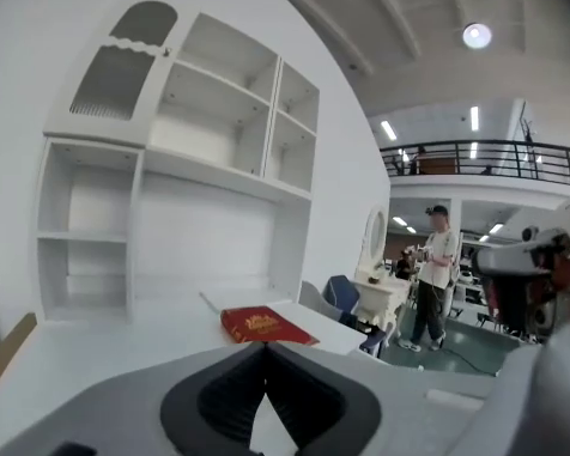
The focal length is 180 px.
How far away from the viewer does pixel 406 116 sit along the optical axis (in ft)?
15.456

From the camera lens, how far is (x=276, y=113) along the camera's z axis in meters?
0.713

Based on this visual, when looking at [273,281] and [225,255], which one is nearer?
[225,255]

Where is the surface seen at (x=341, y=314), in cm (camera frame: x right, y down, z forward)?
(42.0, 60.5, 118.5)

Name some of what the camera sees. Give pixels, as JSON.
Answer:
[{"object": "person", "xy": [435, 274]}]

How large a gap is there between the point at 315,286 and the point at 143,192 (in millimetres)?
1268

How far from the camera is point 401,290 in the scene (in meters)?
1.716

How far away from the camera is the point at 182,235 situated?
2.315 feet

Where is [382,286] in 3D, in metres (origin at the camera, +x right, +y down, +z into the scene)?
(0.970, 0.549, 1.625)

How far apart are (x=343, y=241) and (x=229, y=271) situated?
1109 millimetres

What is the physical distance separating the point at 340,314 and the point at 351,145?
4.915ft

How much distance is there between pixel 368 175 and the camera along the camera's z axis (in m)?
1.975

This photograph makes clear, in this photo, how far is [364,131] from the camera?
1900 mm

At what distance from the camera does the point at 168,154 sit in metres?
0.464

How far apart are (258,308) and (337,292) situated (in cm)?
104.7

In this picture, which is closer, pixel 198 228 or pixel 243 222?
pixel 198 228

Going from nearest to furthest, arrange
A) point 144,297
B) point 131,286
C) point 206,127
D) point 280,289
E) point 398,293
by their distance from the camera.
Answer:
point 131,286
point 144,297
point 206,127
point 280,289
point 398,293

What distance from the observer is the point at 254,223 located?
954 millimetres
